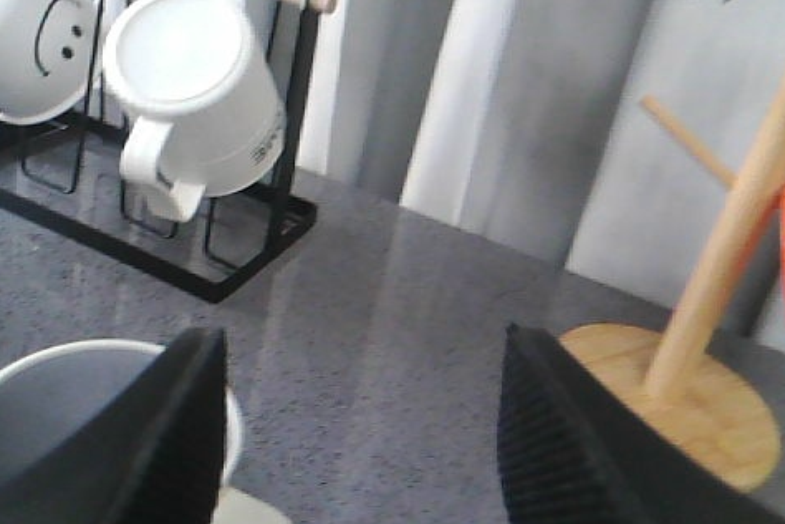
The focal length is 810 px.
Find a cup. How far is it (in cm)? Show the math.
Location: (189, 75)
Opposite edges: (135, 120), (265, 66)
Apparent span = sqrt((265 - 135)**2 + (120 - 66)**2) = 141 px
Actual span ~ 7.3 cm
Depth = focal length * actual span / apparent span = 810 * 7.3 / 141 = 41.9 cm
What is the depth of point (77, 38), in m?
0.50
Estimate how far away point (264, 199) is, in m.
0.59
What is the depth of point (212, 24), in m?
0.42
